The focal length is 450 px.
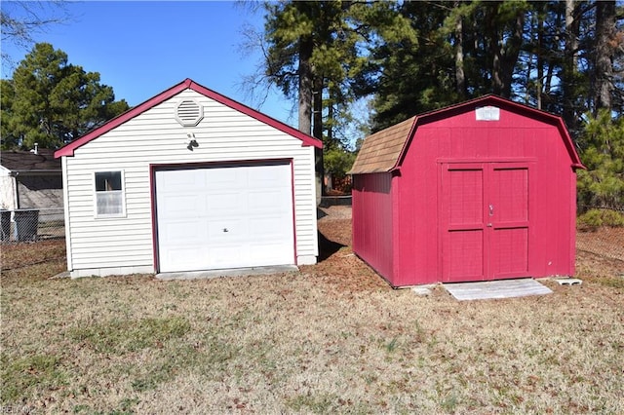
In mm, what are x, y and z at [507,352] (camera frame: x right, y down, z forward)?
(1999, 1481, 4613)

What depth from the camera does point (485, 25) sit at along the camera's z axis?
16.5 metres

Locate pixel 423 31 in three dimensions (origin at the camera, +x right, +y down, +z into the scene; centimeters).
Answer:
(474, -747, 1916)

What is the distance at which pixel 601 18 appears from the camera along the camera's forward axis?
44.0 feet

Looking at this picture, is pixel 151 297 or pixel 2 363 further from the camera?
pixel 151 297

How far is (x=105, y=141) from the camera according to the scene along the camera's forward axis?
8.88 metres

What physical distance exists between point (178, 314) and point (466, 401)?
406cm

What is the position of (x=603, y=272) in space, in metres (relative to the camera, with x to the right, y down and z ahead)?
(5.18, 1.15, 8.03)

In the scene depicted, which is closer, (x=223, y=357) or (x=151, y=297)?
(x=223, y=357)

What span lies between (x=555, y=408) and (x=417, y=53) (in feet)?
57.7

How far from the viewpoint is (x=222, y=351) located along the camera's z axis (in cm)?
486

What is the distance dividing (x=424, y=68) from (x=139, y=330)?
17.7 m

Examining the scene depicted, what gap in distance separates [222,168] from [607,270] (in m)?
7.51

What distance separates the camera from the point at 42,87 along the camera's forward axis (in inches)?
1212

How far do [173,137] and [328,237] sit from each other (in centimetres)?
637

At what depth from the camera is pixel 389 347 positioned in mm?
4844

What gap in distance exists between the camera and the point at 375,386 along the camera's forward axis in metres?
3.99

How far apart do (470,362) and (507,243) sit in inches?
138

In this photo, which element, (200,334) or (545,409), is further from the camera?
(200,334)

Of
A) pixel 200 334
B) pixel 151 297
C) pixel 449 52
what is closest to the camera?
pixel 200 334

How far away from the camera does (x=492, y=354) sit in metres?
4.58

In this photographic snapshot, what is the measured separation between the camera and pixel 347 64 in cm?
1764

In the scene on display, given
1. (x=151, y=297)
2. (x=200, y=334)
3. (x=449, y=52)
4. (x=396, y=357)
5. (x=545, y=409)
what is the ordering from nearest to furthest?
(x=545, y=409)
(x=396, y=357)
(x=200, y=334)
(x=151, y=297)
(x=449, y=52)
